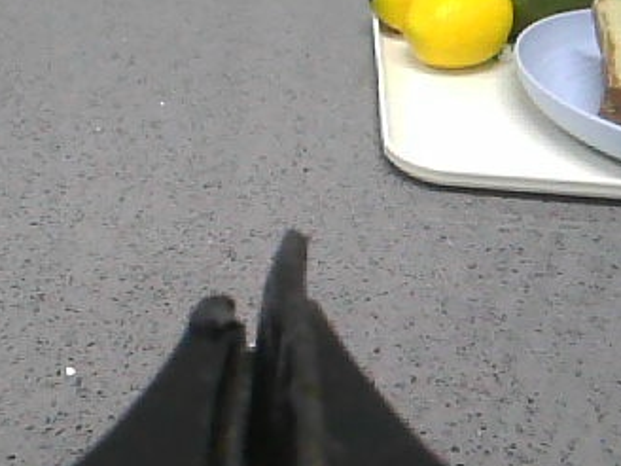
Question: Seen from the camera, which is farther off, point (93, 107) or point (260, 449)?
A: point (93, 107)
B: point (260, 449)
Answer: A

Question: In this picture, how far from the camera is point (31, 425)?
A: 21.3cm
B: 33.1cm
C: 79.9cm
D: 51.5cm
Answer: B

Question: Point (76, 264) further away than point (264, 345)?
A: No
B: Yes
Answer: B

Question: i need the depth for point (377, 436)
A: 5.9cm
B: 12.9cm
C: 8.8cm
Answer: C

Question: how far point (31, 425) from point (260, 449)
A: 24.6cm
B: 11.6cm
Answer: A

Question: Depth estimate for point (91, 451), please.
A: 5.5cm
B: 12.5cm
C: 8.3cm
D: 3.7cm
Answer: C

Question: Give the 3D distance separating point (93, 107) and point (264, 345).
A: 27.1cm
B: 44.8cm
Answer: B

